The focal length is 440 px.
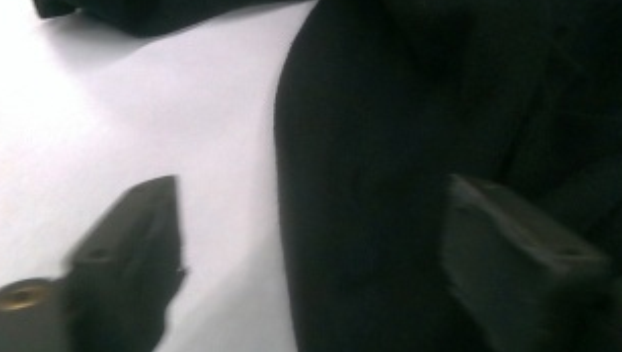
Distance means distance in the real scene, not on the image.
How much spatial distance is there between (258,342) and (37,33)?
6.65 inches

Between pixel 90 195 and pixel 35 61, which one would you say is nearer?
pixel 90 195

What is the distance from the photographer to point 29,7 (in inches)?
7.76

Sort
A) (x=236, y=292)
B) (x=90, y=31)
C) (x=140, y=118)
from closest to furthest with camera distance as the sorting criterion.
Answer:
(x=236, y=292)
(x=140, y=118)
(x=90, y=31)

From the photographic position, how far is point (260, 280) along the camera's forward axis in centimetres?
13.5

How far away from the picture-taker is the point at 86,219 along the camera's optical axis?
142 millimetres

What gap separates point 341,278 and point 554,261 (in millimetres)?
59

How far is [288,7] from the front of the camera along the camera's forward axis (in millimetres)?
208

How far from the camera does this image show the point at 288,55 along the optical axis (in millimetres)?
183

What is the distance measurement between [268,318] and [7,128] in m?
0.12

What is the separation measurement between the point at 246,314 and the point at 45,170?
0.296 feet

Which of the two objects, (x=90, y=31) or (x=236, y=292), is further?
(x=90, y=31)

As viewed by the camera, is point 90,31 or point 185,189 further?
point 90,31

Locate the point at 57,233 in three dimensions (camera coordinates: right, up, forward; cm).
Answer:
(-8.4, -1.9, 13.8)

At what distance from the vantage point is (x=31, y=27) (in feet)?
0.62

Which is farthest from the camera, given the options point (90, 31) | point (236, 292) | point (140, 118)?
point (90, 31)

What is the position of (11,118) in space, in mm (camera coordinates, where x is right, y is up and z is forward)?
(-118, 23, 162)

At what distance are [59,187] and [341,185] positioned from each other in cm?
9.8

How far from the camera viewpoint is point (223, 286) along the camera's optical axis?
0.13 metres

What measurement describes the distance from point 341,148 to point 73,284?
0.10 metres

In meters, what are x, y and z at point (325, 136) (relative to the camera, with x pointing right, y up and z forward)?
(0.005, 0.014, 0.157)

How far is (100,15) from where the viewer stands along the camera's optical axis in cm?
18.4

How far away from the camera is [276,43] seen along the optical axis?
19.3 cm
